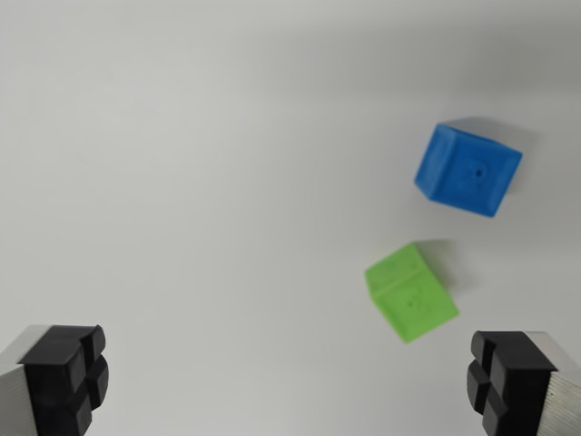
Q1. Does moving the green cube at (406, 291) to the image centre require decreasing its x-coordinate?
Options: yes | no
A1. yes

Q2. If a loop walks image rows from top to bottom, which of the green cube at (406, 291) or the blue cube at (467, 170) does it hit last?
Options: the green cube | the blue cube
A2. the green cube

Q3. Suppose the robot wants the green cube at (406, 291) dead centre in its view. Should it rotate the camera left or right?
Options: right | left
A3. right

